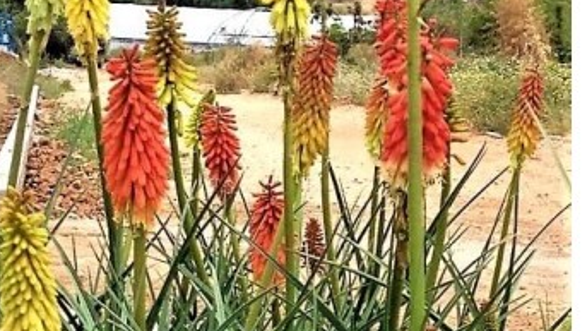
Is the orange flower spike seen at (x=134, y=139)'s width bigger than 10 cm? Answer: Nope.
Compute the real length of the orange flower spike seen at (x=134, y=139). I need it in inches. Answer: Somewhere around 7.4 in.
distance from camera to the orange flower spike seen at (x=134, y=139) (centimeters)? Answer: Depth: 207.4 cm.
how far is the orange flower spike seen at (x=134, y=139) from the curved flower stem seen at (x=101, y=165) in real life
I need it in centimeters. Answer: Best guess: 12.3 cm.
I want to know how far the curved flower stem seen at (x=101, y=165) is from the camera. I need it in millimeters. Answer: Roughly 2189 mm.
